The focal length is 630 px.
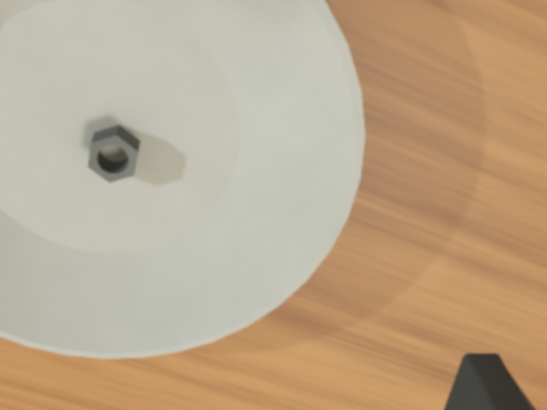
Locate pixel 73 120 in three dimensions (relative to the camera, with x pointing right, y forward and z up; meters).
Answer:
(-0.068, 0.207, 0.029)

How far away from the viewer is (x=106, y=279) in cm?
23.9

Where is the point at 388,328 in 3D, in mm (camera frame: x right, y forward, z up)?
(49, 278, -54)

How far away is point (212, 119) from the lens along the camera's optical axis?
0.698ft

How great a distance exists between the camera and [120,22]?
0.19m

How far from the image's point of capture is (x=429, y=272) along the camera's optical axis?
263 mm

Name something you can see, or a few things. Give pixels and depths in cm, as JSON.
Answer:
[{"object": "plate", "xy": [59, 54], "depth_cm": 19.5}, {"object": "nut", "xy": [107, 166], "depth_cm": 21.3}]

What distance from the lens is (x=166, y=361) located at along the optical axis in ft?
0.91

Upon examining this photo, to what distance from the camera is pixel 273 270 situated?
0.23 m

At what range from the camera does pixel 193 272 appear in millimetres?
239

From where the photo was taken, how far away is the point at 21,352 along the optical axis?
268 millimetres
